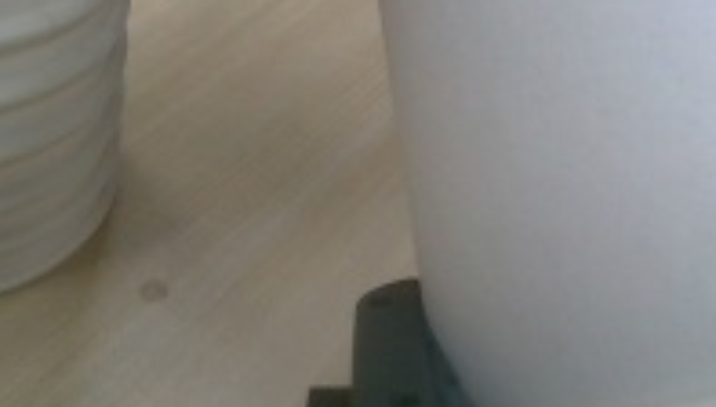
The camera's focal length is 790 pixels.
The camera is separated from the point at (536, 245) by 80 mm.
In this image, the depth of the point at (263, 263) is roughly 199 mm.
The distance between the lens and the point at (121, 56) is 168 mm.
